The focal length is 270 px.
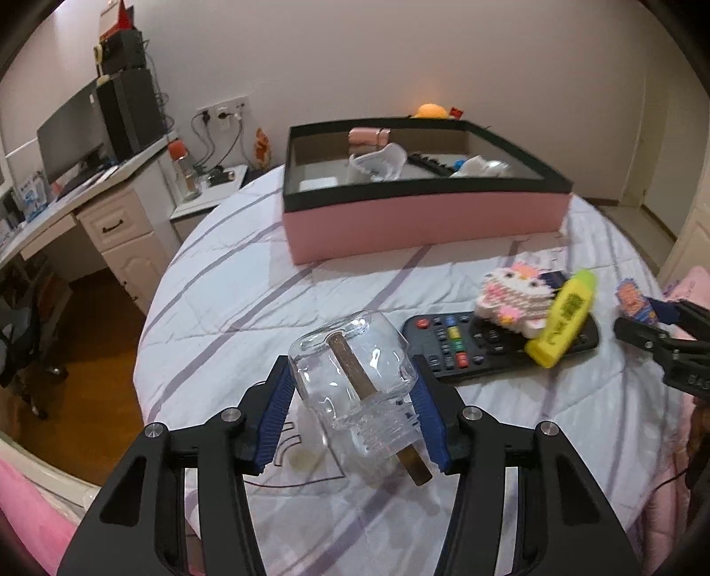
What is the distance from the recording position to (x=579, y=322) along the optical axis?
12.4 cm

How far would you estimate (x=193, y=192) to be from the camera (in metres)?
0.954

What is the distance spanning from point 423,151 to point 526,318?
33.6 centimetres

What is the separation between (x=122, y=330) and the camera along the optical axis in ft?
3.443

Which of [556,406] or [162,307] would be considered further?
[162,307]

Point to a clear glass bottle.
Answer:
[355, 376]

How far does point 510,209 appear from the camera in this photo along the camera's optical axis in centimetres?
20.4

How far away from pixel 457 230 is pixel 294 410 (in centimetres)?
18.3

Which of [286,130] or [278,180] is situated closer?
[278,180]

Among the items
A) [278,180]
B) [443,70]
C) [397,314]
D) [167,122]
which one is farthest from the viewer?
[443,70]

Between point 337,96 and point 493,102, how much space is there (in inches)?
34.81

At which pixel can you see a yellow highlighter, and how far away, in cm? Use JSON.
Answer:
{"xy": [563, 323], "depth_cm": 12.5}

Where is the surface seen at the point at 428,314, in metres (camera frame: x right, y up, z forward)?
(0.048, -0.014, 0.159)

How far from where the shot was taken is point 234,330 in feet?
0.544

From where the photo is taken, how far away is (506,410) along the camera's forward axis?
0.119 meters

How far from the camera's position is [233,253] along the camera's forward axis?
22.2 centimetres

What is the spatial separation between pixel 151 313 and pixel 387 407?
19.9 cm

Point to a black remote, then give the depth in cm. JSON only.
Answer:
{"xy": [484, 345], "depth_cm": 13.8}

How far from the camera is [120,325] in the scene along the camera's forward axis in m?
1.074

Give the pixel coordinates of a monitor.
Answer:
(76,141)

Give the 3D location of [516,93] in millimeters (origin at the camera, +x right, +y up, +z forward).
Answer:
(986, 1164, 1057)
